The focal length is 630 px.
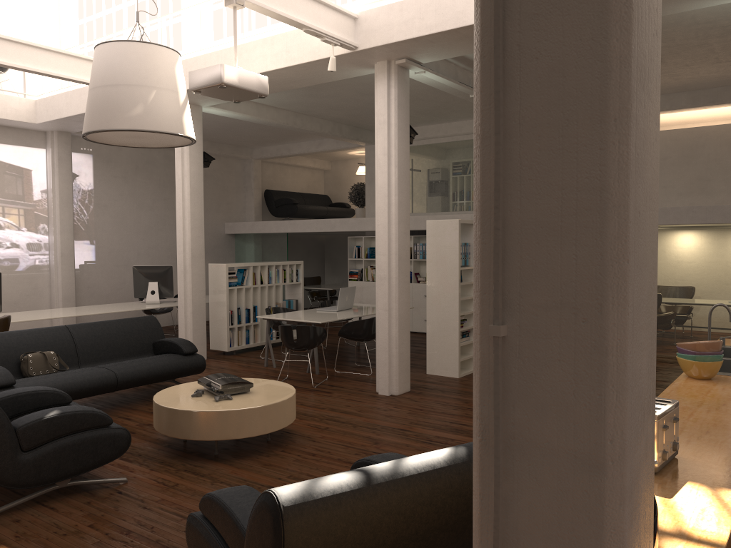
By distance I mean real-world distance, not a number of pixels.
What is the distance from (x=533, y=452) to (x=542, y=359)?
25cm

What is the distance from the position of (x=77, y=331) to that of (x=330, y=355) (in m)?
5.17

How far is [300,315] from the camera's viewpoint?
12.1 meters

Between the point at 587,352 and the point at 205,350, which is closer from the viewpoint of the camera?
the point at 587,352

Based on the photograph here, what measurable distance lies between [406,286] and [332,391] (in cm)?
201

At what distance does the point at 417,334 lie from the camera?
16.0 m

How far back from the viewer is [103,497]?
227 inches

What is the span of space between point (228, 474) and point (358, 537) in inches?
139

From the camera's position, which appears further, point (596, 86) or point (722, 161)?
point (722, 161)

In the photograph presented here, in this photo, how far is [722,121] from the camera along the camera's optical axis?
15.9 m

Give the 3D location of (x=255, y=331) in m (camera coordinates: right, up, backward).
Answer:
(-2.39, -1.24, -13.70)

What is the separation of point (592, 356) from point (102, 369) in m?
8.38

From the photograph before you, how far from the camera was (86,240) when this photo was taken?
15.9 metres

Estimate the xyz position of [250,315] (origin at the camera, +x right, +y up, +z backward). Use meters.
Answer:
(-2.45, -0.89, -13.51)

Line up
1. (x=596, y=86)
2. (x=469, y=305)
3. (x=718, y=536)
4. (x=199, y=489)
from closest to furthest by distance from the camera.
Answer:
(x=596, y=86)
(x=718, y=536)
(x=199, y=489)
(x=469, y=305)

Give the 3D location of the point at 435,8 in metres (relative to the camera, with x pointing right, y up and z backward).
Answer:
(0.89, 3.39, -8.06)

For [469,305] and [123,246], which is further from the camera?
[123,246]

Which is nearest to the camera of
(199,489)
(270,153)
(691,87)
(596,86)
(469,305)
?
(596,86)

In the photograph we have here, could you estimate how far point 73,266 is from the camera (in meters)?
15.3

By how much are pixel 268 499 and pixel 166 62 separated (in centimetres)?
635

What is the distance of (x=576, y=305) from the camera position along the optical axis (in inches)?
61.8

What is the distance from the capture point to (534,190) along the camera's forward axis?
162cm

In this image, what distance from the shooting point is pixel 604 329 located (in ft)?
5.04
